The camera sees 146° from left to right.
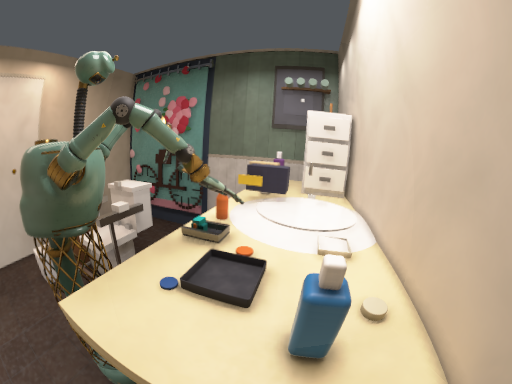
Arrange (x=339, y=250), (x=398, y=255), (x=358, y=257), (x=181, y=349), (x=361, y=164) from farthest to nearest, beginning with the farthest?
(x=361, y=164) → (x=339, y=250) → (x=358, y=257) → (x=398, y=255) → (x=181, y=349)

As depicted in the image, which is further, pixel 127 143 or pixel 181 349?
pixel 127 143

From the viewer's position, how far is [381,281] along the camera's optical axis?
1.394ft

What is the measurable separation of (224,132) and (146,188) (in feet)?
4.177

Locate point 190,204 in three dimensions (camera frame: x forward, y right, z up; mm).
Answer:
(2740, -926, -177)

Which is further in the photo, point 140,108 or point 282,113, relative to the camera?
point 282,113

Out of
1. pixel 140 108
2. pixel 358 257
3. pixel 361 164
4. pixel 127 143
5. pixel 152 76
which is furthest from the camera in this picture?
pixel 127 143

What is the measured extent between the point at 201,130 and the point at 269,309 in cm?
248.5

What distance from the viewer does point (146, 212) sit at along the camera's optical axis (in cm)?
163.7

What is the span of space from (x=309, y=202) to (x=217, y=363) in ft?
3.059

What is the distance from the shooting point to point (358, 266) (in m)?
0.506

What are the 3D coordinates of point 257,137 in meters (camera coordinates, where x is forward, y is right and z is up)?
(2.381, 0.018, 0.661)

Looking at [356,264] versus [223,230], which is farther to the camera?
[223,230]

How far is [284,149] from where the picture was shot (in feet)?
7.633

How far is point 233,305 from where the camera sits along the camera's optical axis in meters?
0.358

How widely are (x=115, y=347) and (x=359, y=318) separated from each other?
45.0 cm

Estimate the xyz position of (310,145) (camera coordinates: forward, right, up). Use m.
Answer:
(1.335, 0.377, 0.322)

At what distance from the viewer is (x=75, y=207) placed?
0.440m

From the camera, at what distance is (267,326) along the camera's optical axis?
308mm

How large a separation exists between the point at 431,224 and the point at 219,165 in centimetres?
245.3

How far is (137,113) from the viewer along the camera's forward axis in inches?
15.68

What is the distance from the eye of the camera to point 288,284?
0.437 metres

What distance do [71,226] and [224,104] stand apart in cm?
232.1
